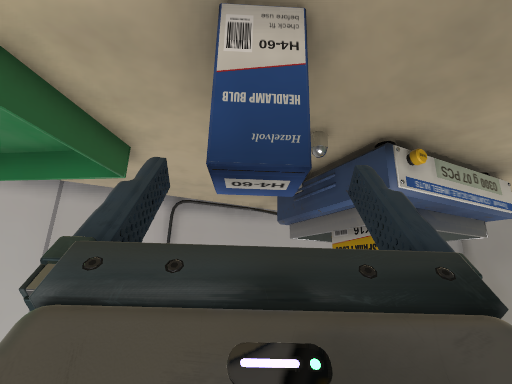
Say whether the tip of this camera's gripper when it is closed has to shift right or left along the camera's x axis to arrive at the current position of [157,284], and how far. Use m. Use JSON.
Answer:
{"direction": "left", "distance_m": 0.026}

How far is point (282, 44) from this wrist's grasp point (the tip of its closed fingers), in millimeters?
89

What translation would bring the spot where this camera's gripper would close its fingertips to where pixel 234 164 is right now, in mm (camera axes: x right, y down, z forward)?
(-15, -6, -11)

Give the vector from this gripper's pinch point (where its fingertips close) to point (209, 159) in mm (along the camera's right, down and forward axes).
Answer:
(-29, -9, -10)

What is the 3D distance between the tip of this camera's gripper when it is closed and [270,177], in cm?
0.8

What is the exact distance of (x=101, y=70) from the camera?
0.254 metres

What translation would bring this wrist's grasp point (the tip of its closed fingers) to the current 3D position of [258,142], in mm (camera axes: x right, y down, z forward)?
(-1, -19, -7)

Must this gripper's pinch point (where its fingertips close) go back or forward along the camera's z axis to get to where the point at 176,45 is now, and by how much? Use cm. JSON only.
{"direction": "forward", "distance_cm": 6.0}

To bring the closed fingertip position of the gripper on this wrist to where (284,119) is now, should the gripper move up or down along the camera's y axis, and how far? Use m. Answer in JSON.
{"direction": "up", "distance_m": 0.033}

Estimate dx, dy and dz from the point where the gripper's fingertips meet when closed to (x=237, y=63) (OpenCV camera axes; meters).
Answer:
(-0.014, -0.071, 0.008)

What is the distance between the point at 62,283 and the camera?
0.210 ft

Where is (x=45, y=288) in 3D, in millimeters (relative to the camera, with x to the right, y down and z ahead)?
(-48, 22, 63)

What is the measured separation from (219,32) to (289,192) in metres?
0.117

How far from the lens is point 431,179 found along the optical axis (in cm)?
36.0

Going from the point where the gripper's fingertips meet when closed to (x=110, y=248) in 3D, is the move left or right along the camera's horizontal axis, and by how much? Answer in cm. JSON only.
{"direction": "left", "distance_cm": 4.3}

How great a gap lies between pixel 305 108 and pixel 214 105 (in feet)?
0.179

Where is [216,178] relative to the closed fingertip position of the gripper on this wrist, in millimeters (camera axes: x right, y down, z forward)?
(-28, 1, 10)

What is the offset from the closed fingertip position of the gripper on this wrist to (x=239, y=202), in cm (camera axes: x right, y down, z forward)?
(-4.6, 3.7, 55.5)

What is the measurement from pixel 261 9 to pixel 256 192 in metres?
0.125

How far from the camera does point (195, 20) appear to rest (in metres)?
0.201
